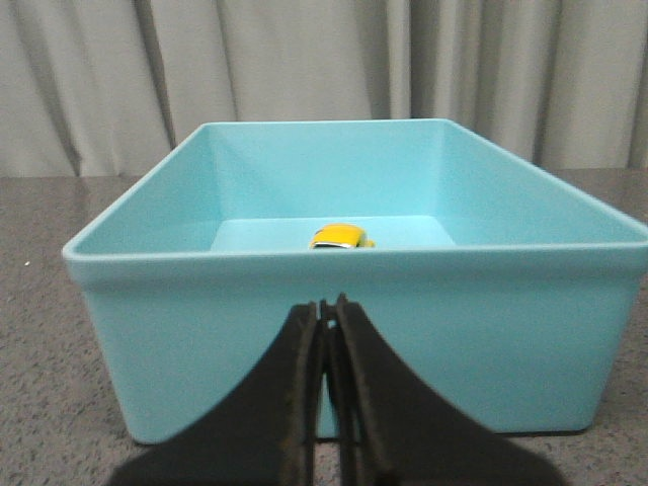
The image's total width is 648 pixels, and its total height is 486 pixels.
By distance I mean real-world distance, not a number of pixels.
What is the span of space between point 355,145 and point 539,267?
0.309 meters

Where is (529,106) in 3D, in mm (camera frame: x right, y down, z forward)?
(277, -154, 679)

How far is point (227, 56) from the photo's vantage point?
25.42 inches

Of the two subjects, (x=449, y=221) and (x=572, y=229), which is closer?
(x=572, y=229)

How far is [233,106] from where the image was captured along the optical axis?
658mm

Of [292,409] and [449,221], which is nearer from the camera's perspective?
[292,409]

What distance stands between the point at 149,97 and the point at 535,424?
0.587m

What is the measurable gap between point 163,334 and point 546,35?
64.7 cm

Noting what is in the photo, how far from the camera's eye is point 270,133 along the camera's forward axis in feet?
1.573

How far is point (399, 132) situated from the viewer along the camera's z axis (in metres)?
0.483

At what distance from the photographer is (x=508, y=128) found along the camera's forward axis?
693mm

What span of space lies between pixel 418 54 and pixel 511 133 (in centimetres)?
17.0

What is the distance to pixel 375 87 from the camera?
669 mm

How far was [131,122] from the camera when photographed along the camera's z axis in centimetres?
65.7

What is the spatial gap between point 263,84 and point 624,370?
0.524 meters

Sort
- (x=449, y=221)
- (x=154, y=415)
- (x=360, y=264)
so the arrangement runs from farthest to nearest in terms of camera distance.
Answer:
1. (x=449, y=221)
2. (x=154, y=415)
3. (x=360, y=264)

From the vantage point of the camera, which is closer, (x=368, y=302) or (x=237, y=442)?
(x=237, y=442)

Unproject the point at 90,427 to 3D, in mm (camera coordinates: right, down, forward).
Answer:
(-114, 101, 245)

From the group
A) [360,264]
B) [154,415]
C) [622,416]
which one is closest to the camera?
[360,264]

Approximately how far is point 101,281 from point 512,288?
0.525 feet

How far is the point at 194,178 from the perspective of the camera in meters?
0.409

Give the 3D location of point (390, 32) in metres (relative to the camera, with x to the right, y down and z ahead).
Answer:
(0.084, -0.239, 0.636)

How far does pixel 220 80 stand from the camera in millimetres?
640
